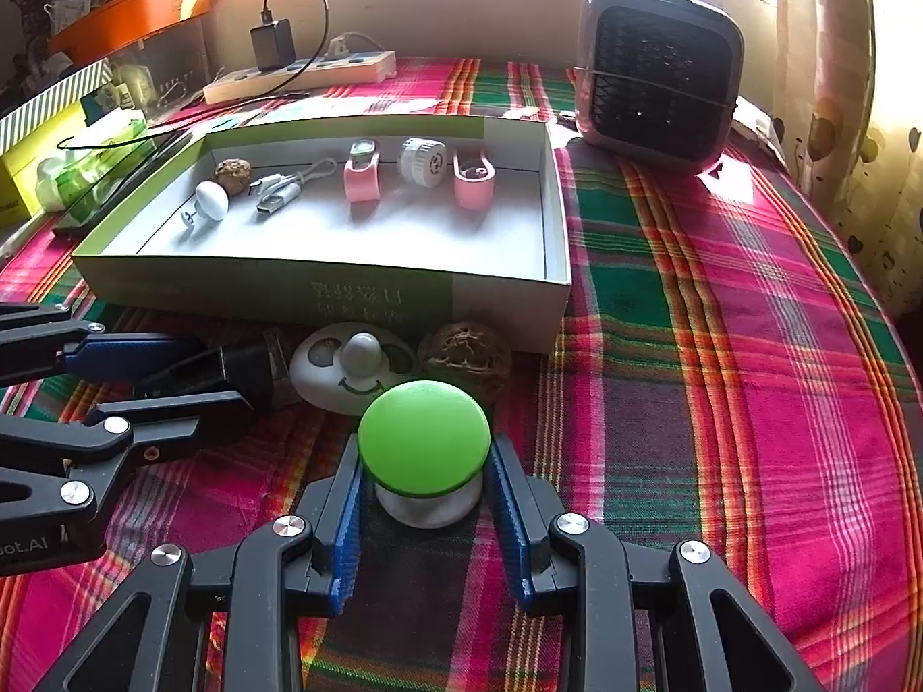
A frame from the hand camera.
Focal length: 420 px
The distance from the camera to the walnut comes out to 123 millimeters.
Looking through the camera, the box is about 136 millimeters away.
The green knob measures 31 millimeters across.
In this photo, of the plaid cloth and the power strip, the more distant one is the power strip.
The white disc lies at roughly 126 millimeters from the camera.
